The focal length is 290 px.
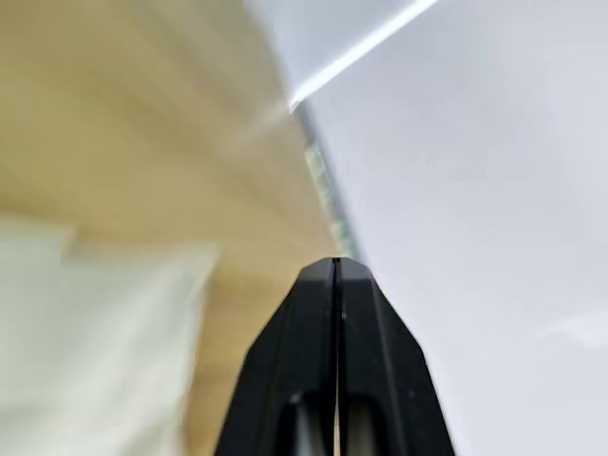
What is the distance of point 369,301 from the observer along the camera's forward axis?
6.7cm

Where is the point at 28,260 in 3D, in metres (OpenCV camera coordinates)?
(-0.124, 0.007, 0.125)

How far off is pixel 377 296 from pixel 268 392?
1.28 inches

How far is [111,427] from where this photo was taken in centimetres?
12.8

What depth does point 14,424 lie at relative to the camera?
10.2 cm

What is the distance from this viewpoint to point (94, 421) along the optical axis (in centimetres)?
12.5

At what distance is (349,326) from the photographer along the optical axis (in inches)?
2.45

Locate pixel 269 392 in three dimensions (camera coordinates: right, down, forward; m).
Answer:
(-0.008, 0.028, 0.054)

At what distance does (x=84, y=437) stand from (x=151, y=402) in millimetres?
33

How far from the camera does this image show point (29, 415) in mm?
107

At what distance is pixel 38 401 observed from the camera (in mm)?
110

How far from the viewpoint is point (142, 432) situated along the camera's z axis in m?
0.139

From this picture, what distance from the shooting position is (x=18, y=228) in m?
0.126

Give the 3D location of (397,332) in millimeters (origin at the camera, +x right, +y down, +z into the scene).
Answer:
(19, 19, 63)
